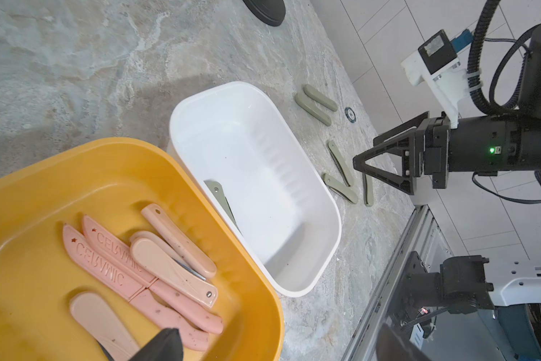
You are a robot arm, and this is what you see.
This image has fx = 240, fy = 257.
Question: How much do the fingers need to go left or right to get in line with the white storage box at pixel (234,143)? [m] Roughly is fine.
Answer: 0.07 to the left

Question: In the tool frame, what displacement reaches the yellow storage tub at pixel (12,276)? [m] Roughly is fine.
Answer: 0.20 to the left; 0.05 down; 0.08 forward

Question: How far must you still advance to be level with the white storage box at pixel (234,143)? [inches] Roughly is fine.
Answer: 11

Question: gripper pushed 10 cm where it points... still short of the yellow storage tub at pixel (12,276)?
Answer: No.

